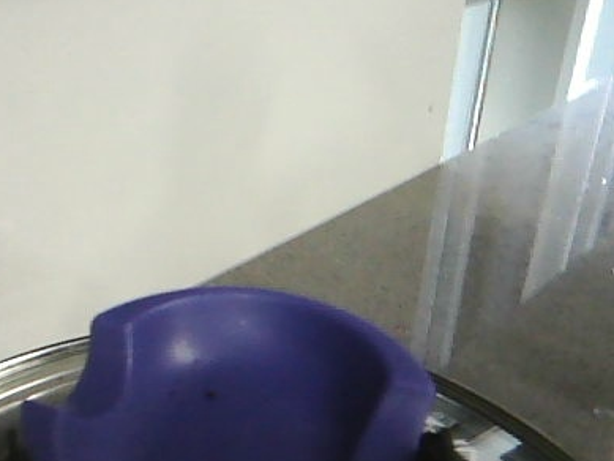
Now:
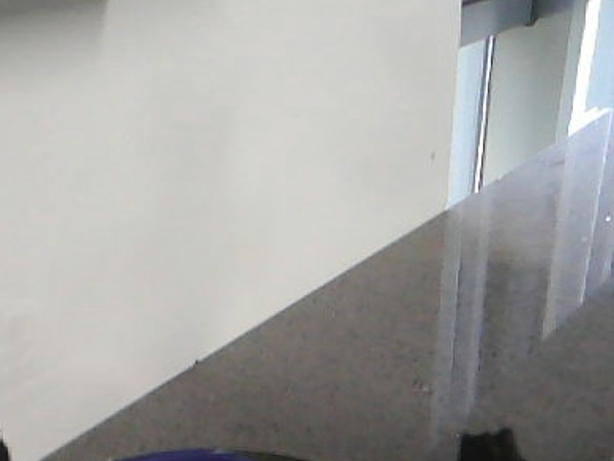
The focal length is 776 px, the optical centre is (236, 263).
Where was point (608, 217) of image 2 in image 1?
[604, 179]
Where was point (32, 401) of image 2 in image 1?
[1, 320]
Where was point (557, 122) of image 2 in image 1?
[557, 88]
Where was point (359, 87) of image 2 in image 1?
[360, 22]
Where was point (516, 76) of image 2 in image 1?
[519, 42]
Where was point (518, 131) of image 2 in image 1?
[516, 99]
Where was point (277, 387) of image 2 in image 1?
hidden
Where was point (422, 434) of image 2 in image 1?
hidden
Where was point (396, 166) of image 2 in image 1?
[393, 111]
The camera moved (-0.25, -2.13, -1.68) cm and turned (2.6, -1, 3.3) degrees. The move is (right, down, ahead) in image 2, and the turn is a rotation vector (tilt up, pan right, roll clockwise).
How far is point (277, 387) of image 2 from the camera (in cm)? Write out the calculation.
Same point in image 1: hidden, so can't triangulate
Depth by eye ~ 53.3 cm
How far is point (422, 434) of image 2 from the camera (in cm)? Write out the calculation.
Same point in image 1: hidden, so can't triangulate
Depth by eye ~ 48.6 cm
